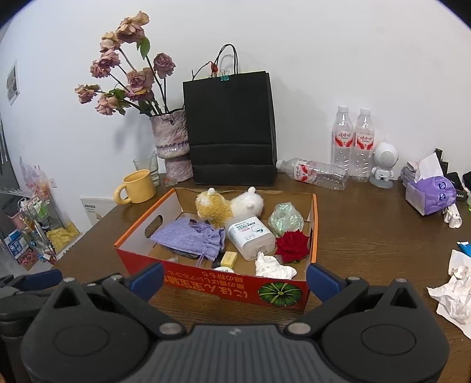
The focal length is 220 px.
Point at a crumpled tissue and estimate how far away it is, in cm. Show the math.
Pixel: (274, 267)
Opposite edges: (255, 263), (295, 269)
Size in the image = sqrt((295 - 255)^2 + (269 - 263)^2) = 40 px
Actual size: about 6.4 cm
Depth = focal length * actual size / size in the image = 220 * 6.4 / 40 = 35.2 cm
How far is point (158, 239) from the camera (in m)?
0.396
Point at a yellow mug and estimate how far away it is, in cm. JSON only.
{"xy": [138, 186], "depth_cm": 61.9}
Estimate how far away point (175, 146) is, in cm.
66.3
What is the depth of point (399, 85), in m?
0.436
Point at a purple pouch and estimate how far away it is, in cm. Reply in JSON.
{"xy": [188, 236], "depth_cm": 39.2}
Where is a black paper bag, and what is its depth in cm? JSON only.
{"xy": [231, 130], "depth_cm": 58.4}
